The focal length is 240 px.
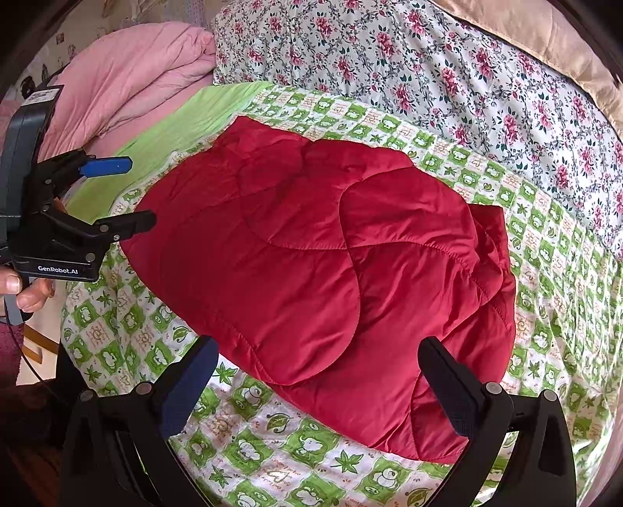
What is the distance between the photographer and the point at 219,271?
189 mm

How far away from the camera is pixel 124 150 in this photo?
0.488m

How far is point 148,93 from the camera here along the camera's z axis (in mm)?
458

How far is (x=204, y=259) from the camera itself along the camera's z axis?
0.197 meters

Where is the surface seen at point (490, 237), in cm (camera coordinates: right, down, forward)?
(20.6, -3.5, 22.7)

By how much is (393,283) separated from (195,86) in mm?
926

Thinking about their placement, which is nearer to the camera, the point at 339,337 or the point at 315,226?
the point at 339,337

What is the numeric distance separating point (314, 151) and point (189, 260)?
0.679 feet

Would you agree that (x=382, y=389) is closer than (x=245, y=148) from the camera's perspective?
Yes

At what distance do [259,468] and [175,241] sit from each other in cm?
24.2

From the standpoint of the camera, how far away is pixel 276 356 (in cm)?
16.4

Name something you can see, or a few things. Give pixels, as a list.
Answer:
- tan cover (525, 35)
- pink blanket (129, 78)

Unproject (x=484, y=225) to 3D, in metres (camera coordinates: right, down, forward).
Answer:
(0.208, -0.052, 0.240)

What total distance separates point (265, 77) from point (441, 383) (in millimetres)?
757

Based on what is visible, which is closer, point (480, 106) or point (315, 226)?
point (315, 226)

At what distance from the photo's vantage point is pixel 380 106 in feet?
1.417

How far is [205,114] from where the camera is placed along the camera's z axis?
55.6 cm

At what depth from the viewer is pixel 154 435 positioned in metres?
0.043
